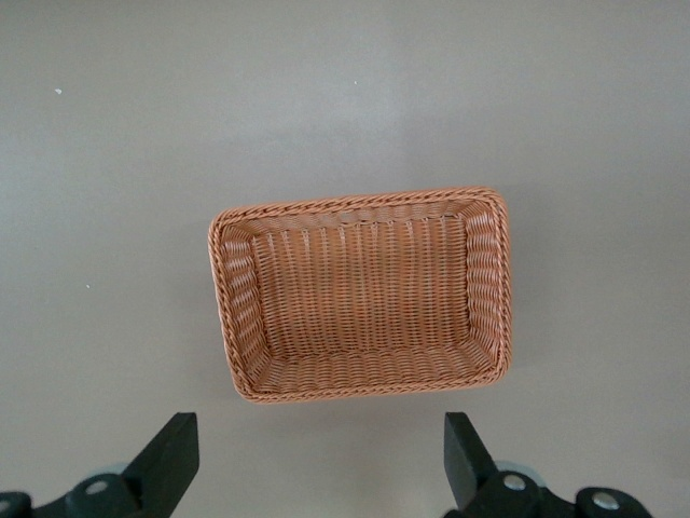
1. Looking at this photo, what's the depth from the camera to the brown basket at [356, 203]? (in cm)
46.9
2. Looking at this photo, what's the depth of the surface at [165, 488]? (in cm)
12.4
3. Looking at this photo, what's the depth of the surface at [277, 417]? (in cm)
58.5
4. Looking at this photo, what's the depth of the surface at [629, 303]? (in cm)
55.5
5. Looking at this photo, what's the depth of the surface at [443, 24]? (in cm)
49.3
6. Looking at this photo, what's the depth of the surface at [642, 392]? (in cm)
57.8
